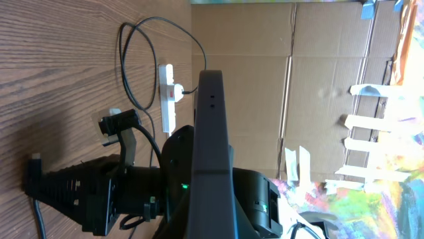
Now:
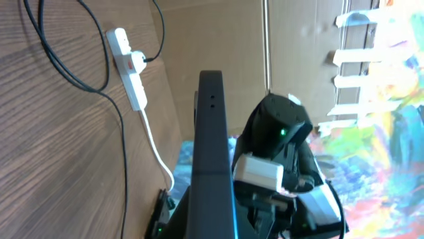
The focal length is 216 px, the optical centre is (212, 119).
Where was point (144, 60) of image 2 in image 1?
[182, 92]
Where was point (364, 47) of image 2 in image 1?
[374, 116]
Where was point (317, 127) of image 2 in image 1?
[324, 183]
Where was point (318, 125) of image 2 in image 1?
[325, 181]
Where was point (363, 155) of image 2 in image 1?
[368, 222]
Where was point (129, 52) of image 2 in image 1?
[172, 83]
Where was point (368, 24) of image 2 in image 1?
[379, 97]
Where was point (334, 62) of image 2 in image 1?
[345, 124]
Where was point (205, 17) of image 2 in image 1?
[236, 66]
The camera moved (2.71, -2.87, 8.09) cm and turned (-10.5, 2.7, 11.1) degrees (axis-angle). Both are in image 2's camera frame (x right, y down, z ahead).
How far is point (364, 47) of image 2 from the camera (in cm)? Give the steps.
In image 1: (374, 116)
Lens distortion: small
Corrected for the turn = (374, 116) rotated by (10.5, -2.7, -11.1) degrees = (356, 46)
Shift in x = 356 − 364 = -8 px, too small to triangulate
Depth ≈ 87.4 cm
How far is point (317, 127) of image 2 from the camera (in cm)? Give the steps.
In image 1: (324, 183)
Lens distortion: small
Corrected for the turn = (324, 183) rotated by (10.5, -2.7, -11.1) degrees = (315, 121)
Shift in y = 121 − 127 = -6 px, too small to triangulate
Depth ≈ 104.7 cm
